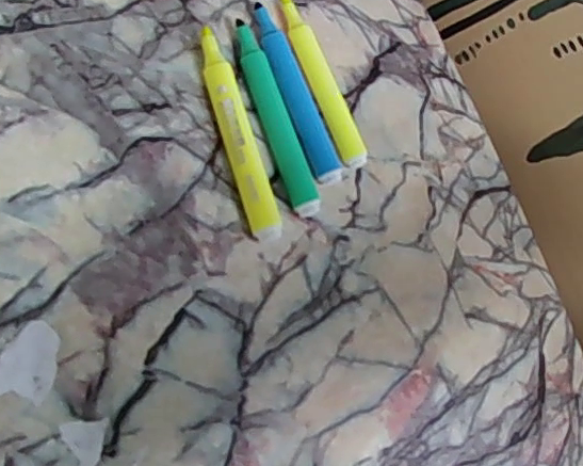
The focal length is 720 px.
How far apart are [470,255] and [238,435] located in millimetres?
288

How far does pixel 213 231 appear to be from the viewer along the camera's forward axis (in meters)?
0.342

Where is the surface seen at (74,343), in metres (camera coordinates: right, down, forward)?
(-0.085, 0.041, 0.265)

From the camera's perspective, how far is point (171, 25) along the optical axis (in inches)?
14.54

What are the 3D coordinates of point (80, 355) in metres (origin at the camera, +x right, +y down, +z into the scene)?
(-0.083, 0.046, 0.264)

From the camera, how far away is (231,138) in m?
0.365

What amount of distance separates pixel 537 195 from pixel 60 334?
56.1 centimetres

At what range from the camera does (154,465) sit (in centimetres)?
27.0

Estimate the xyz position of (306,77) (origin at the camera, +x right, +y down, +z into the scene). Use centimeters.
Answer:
(0.8, -9.6, 43.5)

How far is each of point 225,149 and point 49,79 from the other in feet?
0.347

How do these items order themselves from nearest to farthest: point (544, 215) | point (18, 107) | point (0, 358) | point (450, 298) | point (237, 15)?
point (0, 358), point (18, 107), point (237, 15), point (450, 298), point (544, 215)

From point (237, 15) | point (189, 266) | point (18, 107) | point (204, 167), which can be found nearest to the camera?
point (18, 107)

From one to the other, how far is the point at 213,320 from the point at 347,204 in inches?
5.70

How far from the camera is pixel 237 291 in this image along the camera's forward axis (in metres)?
0.341

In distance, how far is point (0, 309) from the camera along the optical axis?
24.5 cm

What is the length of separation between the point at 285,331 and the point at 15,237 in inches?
5.85

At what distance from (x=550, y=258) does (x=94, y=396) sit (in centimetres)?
56.8

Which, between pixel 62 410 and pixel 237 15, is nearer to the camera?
pixel 62 410

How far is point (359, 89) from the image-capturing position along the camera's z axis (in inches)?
19.48

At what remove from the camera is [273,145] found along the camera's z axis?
390 mm

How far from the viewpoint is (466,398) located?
0.461 meters

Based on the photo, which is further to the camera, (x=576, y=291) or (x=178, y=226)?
(x=576, y=291)

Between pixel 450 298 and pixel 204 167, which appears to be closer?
pixel 204 167
